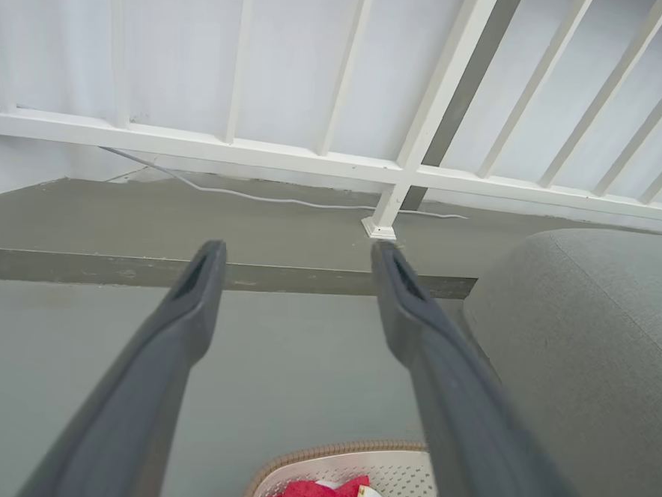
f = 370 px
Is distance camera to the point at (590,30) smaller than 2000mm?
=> Yes
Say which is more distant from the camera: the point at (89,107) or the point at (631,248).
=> The point at (89,107)
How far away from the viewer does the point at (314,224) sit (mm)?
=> 861mm
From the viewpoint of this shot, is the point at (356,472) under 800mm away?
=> Yes
